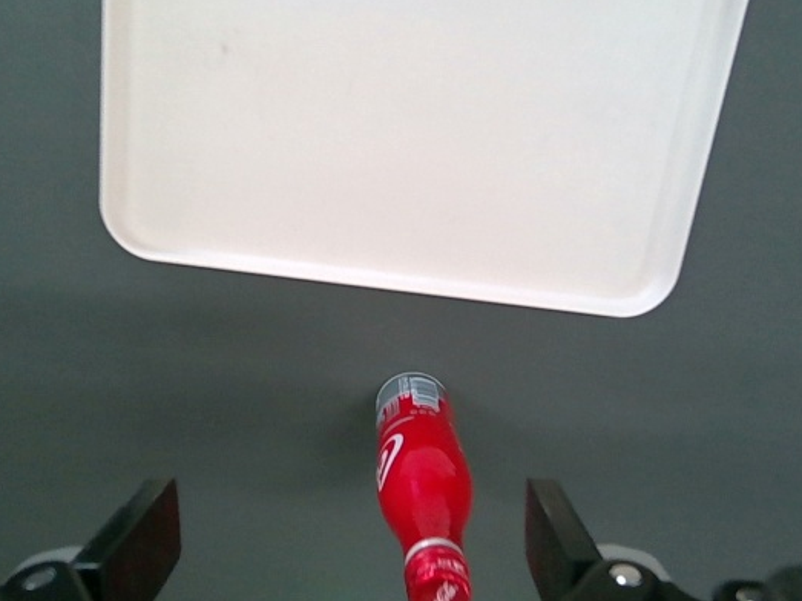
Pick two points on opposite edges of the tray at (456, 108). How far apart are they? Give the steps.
Actual size ≈ 39.0 cm
Edge pixels: (101, 116), (716, 116)
Apparent size = 716 - 101 = 615 px
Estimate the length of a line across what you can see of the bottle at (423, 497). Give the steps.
Actual size ≈ 4.9 cm
Edge pixels: (379, 497), (471, 497)
Apparent size = 471 - 379 = 92 px
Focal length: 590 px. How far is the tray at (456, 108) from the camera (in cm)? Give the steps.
Depth = focal length * actual size / apparent size = 590 * 39.0 / 615 = 37.4 cm
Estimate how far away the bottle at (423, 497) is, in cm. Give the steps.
Depth = focal length * actual size / apparent size = 590 * 4.9 / 92 = 31.4 cm
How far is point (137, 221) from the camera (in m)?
0.385
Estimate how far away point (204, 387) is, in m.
0.415
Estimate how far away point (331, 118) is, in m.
0.371
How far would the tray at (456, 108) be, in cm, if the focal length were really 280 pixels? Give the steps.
Depth = focal length * actual size / apparent size = 280 * 39.0 / 615 = 17.8 cm
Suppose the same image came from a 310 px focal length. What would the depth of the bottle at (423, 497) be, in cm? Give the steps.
Depth = focal length * actual size / apparent size = 310 * 4.9 / 92 = 16.5 cm
